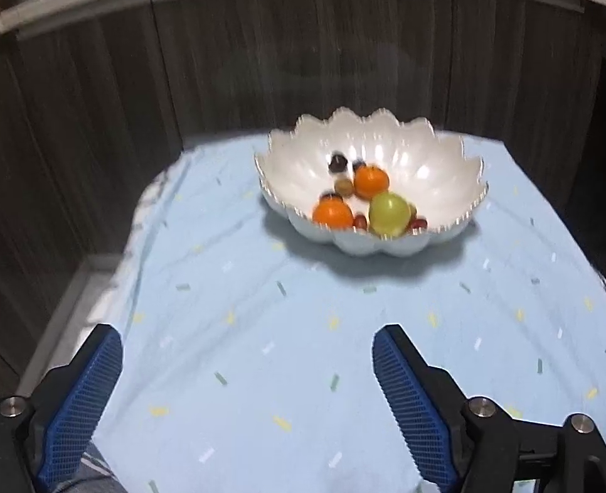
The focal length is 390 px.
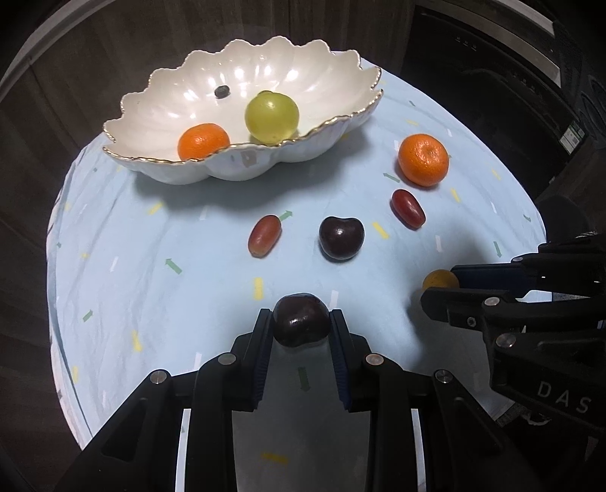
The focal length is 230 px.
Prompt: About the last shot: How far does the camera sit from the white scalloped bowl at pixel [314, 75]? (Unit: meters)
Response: 0.235

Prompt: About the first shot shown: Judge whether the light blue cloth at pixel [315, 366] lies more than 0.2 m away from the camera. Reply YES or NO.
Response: YES

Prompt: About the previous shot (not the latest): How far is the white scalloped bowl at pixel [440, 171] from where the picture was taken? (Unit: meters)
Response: 0.506

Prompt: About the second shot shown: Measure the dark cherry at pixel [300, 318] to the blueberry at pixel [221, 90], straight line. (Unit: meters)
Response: 0.298

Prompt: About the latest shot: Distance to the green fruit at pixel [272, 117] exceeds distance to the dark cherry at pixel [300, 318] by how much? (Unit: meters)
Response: 0.059

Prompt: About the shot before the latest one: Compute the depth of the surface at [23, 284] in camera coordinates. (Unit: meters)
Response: 0.726

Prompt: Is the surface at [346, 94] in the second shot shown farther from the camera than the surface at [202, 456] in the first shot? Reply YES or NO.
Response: NO

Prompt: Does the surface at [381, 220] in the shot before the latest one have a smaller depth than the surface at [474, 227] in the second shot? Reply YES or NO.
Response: NO

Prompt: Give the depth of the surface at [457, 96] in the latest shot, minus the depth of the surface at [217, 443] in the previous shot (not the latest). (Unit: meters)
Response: 0.189

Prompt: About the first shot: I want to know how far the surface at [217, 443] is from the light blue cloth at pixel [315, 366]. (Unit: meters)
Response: 0.105

